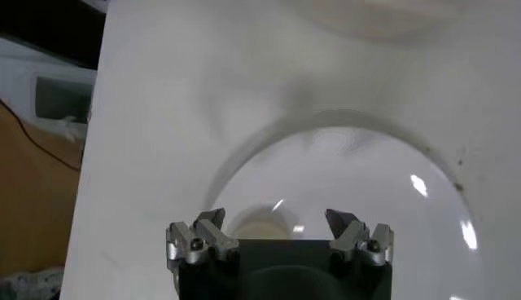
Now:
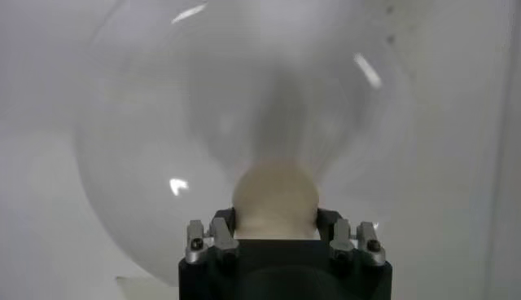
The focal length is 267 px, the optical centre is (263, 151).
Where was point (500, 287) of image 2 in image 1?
out of view
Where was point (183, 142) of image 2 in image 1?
hidden
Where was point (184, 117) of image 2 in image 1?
hidden
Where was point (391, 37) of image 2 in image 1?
[462, 187]
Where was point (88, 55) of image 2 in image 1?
[210, 190]
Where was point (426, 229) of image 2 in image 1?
out of view
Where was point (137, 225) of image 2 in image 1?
out of view
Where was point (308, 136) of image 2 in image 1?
hidden
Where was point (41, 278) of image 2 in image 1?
out of view
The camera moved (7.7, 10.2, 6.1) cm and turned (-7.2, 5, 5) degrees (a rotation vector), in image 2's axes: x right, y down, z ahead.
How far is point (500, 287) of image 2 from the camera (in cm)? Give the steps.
Same point in image 1: out of view, so can't triangulate
Depth ≈ 32.1 cm
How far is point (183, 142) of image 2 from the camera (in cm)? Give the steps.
Same point in image 1: hidden, so can't triangulate
Depth ≈ 25.8 cm
